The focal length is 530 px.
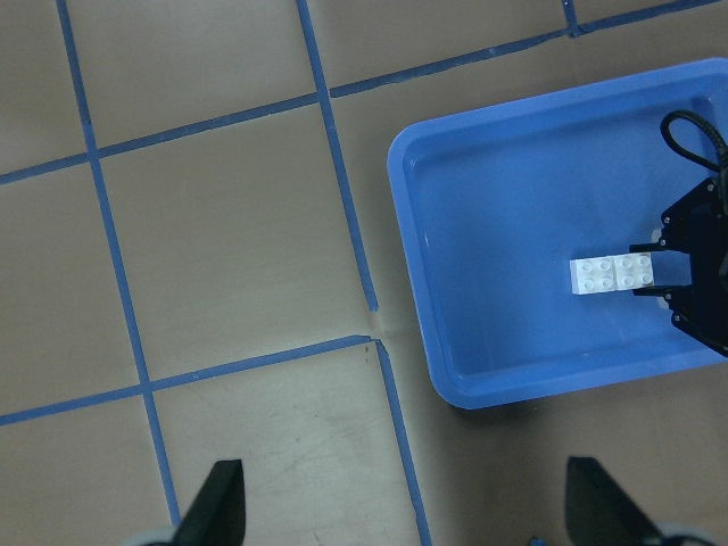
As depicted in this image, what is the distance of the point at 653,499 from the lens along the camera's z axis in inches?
19.58

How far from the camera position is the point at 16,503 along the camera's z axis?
0.539 m

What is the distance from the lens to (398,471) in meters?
0.513

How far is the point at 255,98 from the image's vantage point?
523 mm

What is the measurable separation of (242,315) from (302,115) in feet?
0.679

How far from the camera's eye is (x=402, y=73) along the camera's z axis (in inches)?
20.22

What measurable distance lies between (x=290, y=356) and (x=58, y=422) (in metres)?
0.251

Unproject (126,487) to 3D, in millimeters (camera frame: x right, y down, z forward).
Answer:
(-245, 218, 532)

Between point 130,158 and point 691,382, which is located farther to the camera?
point 130,158

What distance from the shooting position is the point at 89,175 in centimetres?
53.4

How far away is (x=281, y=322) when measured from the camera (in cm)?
52.1

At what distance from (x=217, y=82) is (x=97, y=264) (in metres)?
0.221

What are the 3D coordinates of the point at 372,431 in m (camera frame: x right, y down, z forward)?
(0.004, 0.156, 0.515)

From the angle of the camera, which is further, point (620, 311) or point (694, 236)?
point (620, 311)

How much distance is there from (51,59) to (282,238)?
0.303 m

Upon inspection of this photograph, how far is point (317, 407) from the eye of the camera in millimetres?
519

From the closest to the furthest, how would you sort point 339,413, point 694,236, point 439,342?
point 694,236, point 439,342, point 339,413

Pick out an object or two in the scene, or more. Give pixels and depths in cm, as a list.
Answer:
- tray [410,228]: 48.3 cm
